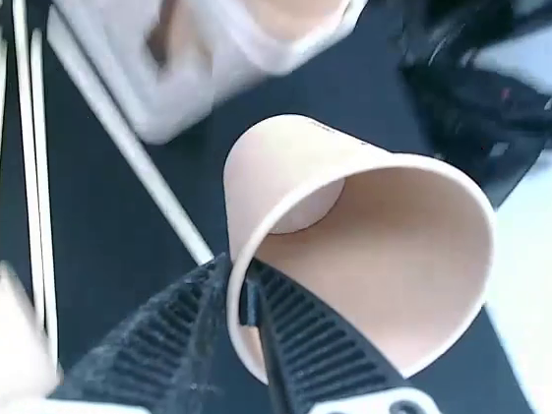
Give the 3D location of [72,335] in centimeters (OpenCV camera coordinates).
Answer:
(-13.0, 8.2, 28.6)

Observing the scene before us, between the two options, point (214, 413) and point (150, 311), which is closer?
point (150, 311)

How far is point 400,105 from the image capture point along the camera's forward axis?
46.5 cm

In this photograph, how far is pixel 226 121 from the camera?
355 millimetres

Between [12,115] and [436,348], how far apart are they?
27.0 cm

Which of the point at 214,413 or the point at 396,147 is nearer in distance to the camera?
the point at 214,413

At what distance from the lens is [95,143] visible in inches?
11.82

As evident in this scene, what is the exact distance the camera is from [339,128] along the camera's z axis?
1.374ft

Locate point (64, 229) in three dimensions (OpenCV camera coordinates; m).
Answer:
(-0.136, 0.015, 0.287)

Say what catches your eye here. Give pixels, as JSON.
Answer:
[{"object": "held cup", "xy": [355, 232]}]

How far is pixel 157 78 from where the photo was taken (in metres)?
0.264

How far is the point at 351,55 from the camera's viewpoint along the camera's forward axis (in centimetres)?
43.2

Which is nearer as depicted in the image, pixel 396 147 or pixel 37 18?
pixel 37 18

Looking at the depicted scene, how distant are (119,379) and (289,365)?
3.4 centimetres

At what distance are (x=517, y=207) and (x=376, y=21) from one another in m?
0.637

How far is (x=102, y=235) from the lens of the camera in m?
0.299

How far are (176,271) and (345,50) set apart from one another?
263 mm

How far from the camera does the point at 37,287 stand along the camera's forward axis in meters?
0.277
